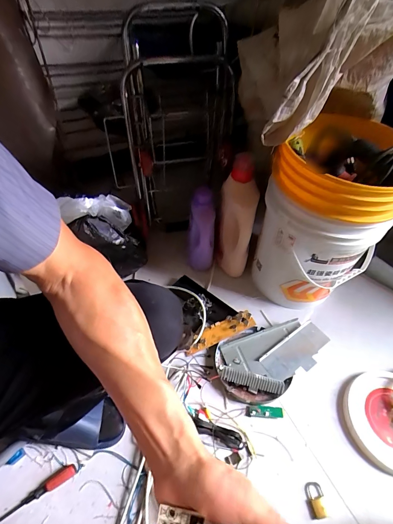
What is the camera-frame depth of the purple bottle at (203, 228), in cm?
95.7
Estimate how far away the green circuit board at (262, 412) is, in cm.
71.9
